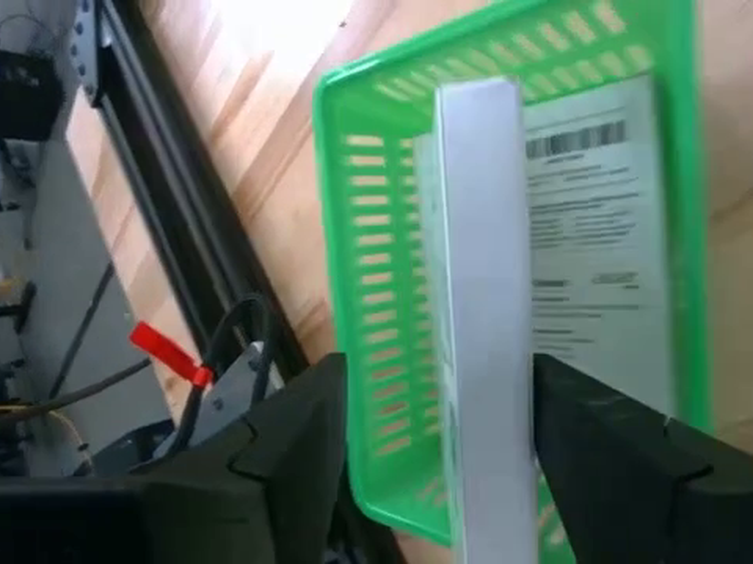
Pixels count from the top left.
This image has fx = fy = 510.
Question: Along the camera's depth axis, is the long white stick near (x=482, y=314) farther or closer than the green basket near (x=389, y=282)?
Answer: closer

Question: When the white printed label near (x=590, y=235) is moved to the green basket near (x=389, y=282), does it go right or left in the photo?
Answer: left

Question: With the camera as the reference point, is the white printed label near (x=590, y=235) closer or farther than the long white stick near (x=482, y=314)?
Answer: farther

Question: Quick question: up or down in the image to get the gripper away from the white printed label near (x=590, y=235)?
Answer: down

